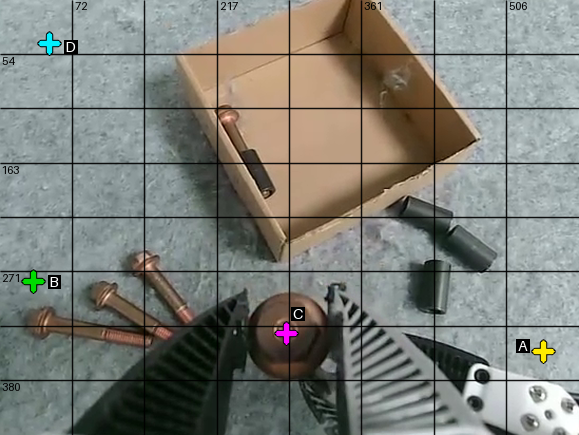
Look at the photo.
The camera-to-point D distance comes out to 15 inches.
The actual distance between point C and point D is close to 15 inches.
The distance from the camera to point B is 12 inches.
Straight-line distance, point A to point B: 14 inches.
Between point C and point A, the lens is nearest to point C.
